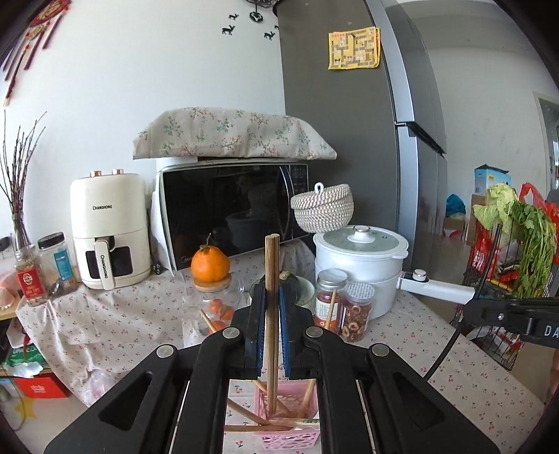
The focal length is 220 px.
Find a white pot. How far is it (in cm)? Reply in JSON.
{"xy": [362, 258], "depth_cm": 39.3}
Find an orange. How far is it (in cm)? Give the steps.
Location: (210, 264)
Edge pixels: (202, 245), (216, 282)
Span in pixels = √((216 − 202)² + (282 − 245)²) = 40 px
Actual span ≈ 7.9 cm
Distance = focal length × actual span ÷ span in pixels = 220 × 7.9 ÷ 40 = 43.5 cm
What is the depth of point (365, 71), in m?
0.550
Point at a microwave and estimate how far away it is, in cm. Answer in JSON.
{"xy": [231, 213], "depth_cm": 55.6}
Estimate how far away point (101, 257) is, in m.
0.361
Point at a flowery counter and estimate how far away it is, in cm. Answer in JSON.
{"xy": [437, 349], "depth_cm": 30.7}
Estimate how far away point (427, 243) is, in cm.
77.6
